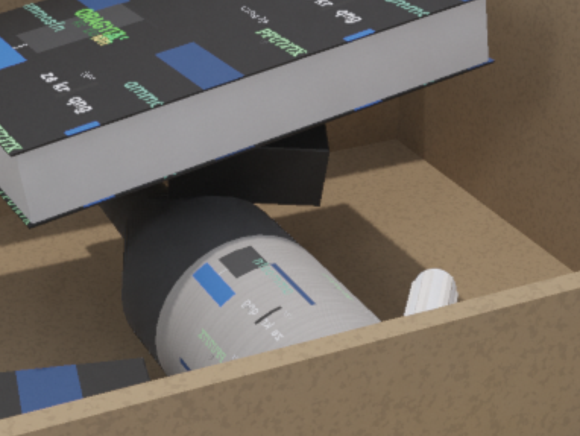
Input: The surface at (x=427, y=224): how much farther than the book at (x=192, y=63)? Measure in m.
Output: 0.177 metres
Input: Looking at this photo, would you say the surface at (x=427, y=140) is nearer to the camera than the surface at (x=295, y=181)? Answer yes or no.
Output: No
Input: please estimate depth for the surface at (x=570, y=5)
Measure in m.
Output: 0.652 metres
